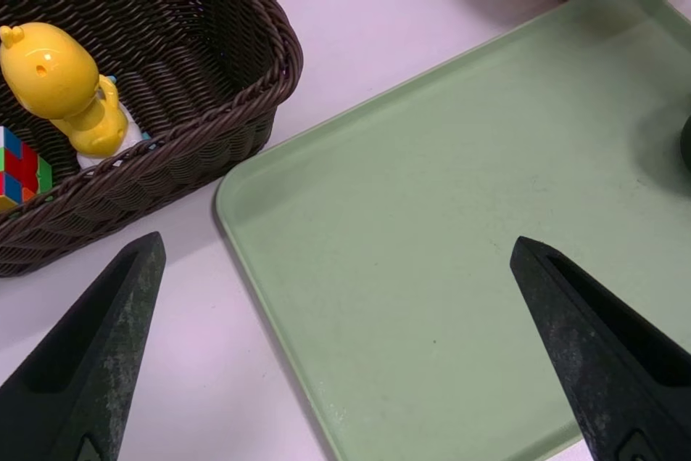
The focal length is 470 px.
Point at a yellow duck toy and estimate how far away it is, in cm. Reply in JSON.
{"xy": [59, 86], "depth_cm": 27.0}
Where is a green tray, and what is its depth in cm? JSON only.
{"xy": [516, 146], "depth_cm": 34.4}
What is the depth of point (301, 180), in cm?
35.8
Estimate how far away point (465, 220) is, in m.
0.329
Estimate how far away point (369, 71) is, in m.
0.391
